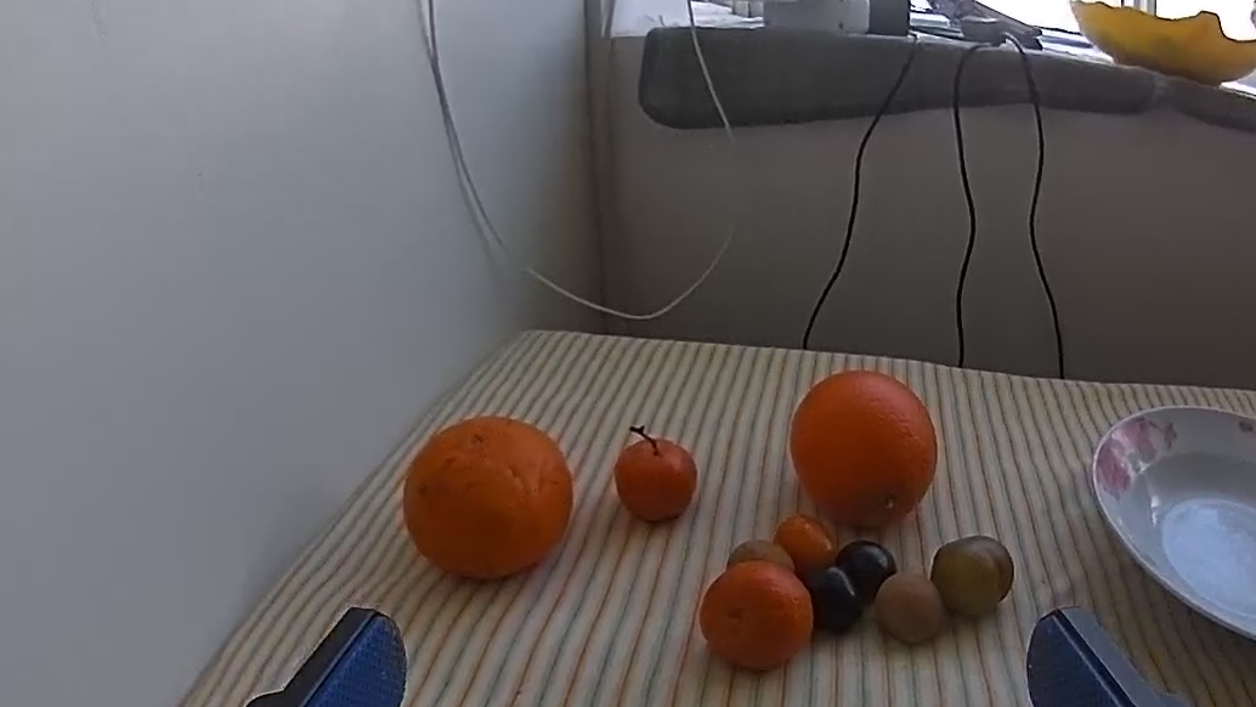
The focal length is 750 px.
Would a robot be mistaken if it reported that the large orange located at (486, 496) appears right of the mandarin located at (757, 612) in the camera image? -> yes
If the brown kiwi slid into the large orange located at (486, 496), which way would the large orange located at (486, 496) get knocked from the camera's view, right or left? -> left
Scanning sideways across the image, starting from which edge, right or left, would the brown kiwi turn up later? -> left
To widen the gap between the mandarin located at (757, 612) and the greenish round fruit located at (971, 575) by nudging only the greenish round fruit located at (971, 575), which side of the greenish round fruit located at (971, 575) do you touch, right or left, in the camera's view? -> left
